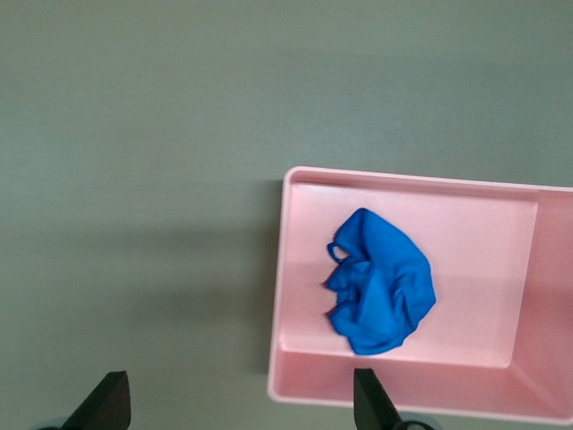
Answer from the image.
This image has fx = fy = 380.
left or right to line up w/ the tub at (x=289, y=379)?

right

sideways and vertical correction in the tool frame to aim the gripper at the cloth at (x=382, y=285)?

145 mm right, then 26 mm down

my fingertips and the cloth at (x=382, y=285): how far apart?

304 mm

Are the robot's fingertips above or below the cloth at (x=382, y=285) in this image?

below

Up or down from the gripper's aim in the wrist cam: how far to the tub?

133 mm down

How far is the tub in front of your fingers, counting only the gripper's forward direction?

258 mm

